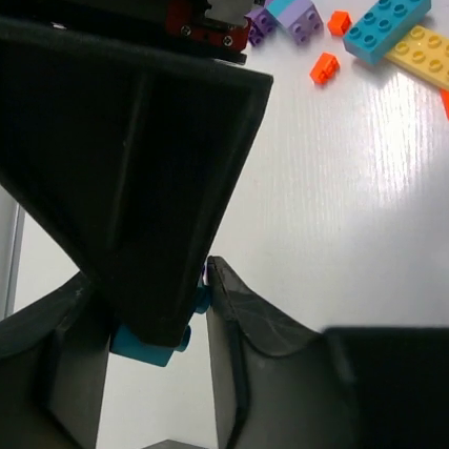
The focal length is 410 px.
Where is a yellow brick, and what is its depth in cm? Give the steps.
Pixel: (440, 60)
Edge pixels: (426, 80), (445, 37)
Span in pixels = √((445 − 426)² + (80 − 37)²) = 47 px
Real span ≈ 3.7 cm
Distance from the camera = focal length × real span / span in pixels = 410 × 3.7 / 47 = 32.3 cm
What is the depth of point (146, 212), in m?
0.095
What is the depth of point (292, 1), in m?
0.383
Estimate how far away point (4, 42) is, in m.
0.074
